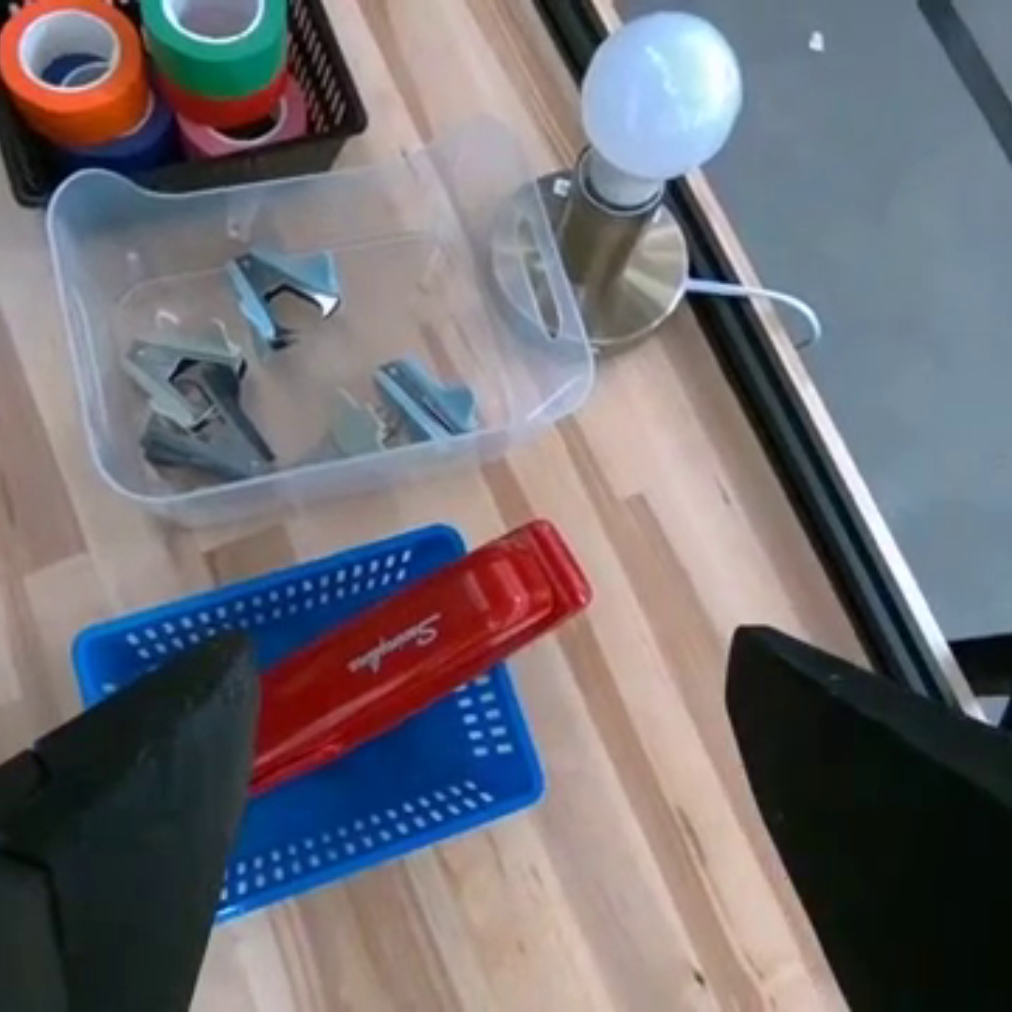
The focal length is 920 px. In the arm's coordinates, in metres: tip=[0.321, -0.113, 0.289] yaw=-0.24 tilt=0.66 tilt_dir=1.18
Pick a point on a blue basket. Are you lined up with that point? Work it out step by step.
Blue basket: pixel (349, 819)
Where the gripper would land, going straight down: (378, 741)
Error right in the picture ≈ -0.007 m
Error up in the picture ≈ -0.029 m
Picture right, in the arm's axes = (cos(yaw), sin(yaw)) = (cos(-0.24), sin(-0.24)) = (0.971, -0.238)
Picture up, in the arm's axes = (-sin(yaw), cos(yaw)) = (0.238, 0.971)
Move = error right * picture right + error up * picture up = -0.007 * (0.971, -0.238) + (-0.029) * (0.238, 0.971) = (-0.014, -0.026) m
New position = tip + move = (0.321, -0.113) + (-0.014, -0.026) = (0.307, -0.139) m
Length of the move = sqrt((-0.014)^2 + (-0.026)^2) = 0.030 m
Lined up (within 0.02 m)? 0.030 >= 0.02, so no
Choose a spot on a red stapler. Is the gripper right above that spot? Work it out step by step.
Red stapler: pixel (420, 653)
Where the gripper would land, going straight down: (378, 741)
Error right in the picture ≈ 0.011 m
Error up in the picture ≈ 0.026 m
Picture right, in the arm's axes = (cos(yaw), sin(yaw)) = (cos(-0.24), sin(-0.24)) = (0.971, -0.238)
Picture up, in the arm's axes = (-sin(yaw), cos(yaw)) = (0.238, 0.971)
Move = error right * picture right + error up * picture up = 0.011 * (0.971, -0.238) + 0.026 * (0.238, 0.971) = (0.017, 0.023) m
New position = tip + move = (0.321, -0.113) + (0.017, 0.023) = (0.338, -0.090) m
Length of the move = sqrt(0.017^2 + 0.023^2) = 0.029 m
Lined up (within 0.02 m)? 0.029 >= 0.02, so no
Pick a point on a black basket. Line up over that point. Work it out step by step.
Black basket: pixel (321, 113)
Where the gripper would land, going straight down: (378, 741)
Error right in the picture ≈ -0.031 m
Error up in the picture ≈ 0.295 m
Picture right, in the arm's axes = (cos(yaw), sin(yaw)) = (cos(-0.24), sin(-0.24)) = (0.971, -0.238)
Picture up, in the arm's axes = (-sin(yaw), cos(yaw)) = (0.238, 0.971)
Move = error right * picture right + error up * picture up = -0.031 * (0.971, -0.238) + 0.295 * (0.238, 0.971) = (0.040, 0.294) m
New position = tip + move = (0.321, -0.113) + (0.040, 0.294) = (0.361, 0.181) m
Length of the move = sqrt(0.040^2 + 0.294^2) = 0.297 m
Lined up before moving (within 0.02 m)? 0.297 >= 0.02, so no
